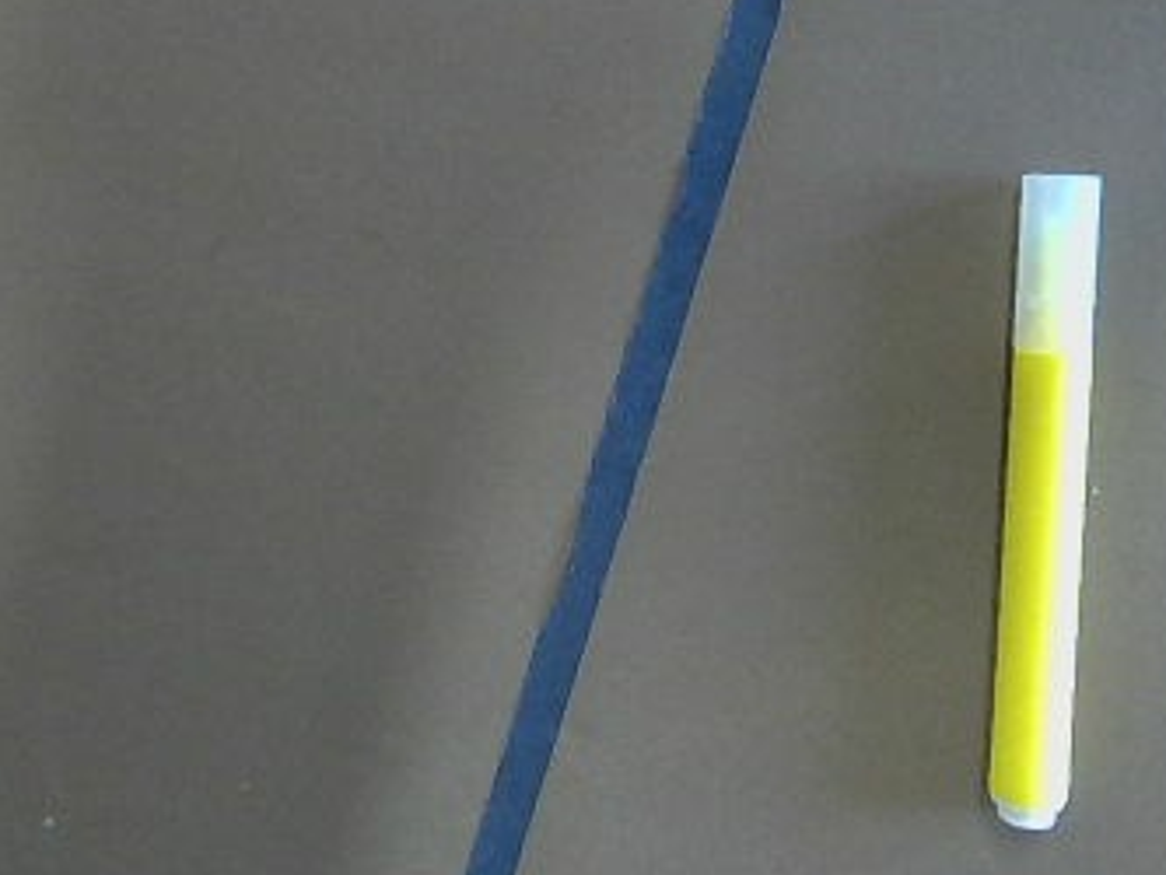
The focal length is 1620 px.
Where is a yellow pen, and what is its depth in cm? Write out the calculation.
Position in the image: (1048, 526)
Edges: (1027, 828), (1059, 178)
Size in pixels = √((1059 - 1027)² + (828 - 178)²) = 651 px
Physical size ≈ 13.3 cm
Distance = focal length · physical size / size in pixels = 1620 · 13.3 / 651 = 33.1 cm
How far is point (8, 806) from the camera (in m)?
0.345
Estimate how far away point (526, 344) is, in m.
0.336
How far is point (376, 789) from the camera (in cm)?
34.2
